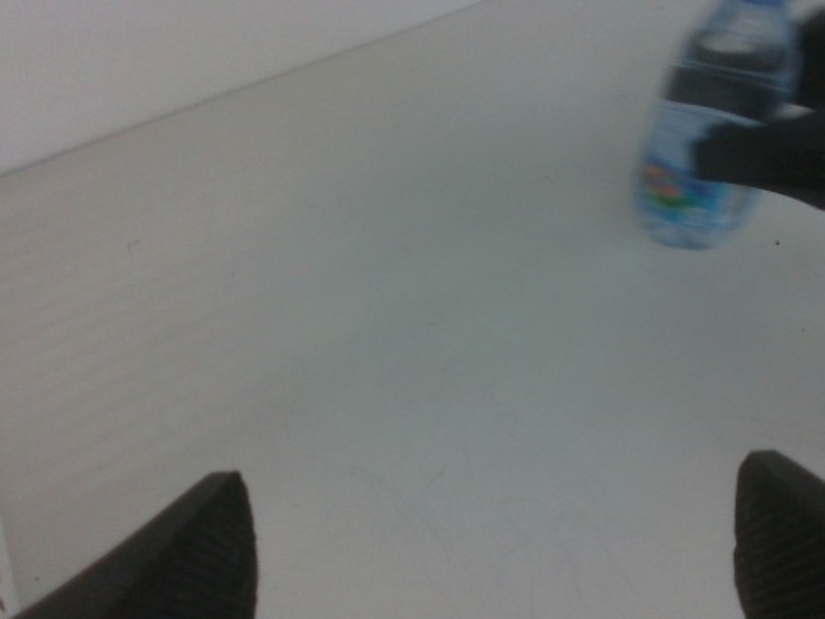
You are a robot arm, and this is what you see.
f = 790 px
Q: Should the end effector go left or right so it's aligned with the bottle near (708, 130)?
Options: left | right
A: right
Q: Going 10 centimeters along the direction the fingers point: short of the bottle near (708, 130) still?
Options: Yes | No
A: Yes
